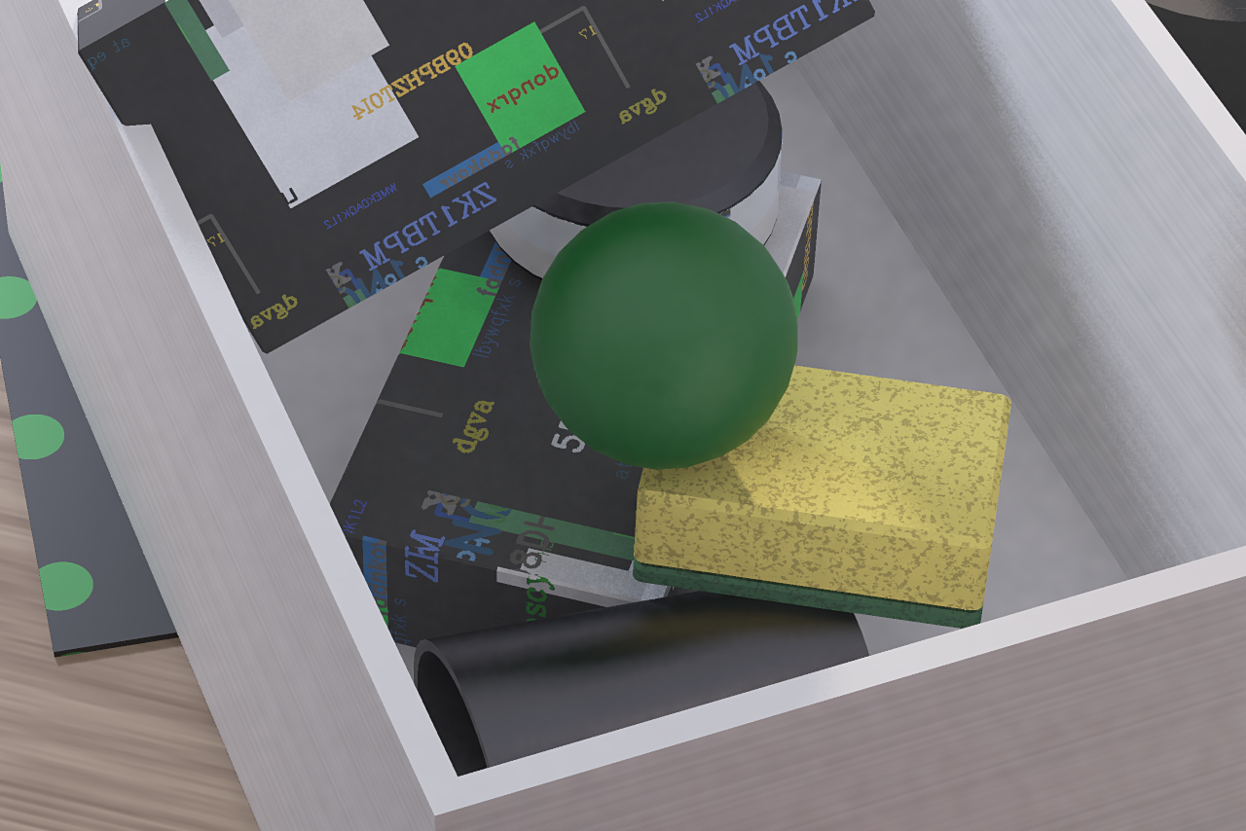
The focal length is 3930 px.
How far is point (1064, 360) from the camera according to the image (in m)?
1.097

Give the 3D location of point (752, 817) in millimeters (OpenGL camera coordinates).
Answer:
(29, -88, -863)

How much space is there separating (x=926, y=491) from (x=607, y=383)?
0.093 m

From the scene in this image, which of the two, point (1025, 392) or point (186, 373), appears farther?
point (1025, 392)

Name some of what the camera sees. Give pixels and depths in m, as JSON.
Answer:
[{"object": "ball", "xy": [664, 335], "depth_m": 0.948}]

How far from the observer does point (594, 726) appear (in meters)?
0.973

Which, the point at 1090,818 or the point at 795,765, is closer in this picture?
the point at 795,765

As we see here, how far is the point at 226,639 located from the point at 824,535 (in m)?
0.155

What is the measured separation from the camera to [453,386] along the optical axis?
3.550 feet

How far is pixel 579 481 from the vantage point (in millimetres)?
1059

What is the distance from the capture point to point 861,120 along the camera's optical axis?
1198 millimetres

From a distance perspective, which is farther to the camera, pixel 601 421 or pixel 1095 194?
pixel 1095 194

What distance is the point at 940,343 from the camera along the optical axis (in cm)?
115.6

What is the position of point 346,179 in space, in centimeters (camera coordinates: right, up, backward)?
(-6.9, 5.9, -97.7)

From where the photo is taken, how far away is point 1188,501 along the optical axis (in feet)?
3.418

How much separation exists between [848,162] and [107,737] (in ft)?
1.010

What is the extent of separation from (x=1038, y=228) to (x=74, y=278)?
26.7 centimetres

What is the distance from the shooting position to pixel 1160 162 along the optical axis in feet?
3.294
